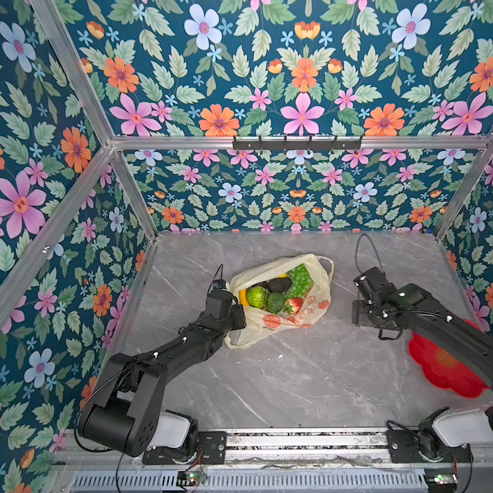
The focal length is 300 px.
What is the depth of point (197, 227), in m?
1.254
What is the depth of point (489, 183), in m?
0.988
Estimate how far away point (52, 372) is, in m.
0.749
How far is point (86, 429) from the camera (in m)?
0.434
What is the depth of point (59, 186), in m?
0.767
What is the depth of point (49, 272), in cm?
74.4
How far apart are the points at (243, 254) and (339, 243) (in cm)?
38.5
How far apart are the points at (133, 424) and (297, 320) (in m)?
0.588
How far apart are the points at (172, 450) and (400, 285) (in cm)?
85.3
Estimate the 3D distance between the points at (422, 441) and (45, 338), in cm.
92.1
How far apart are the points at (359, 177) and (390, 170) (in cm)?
10.8
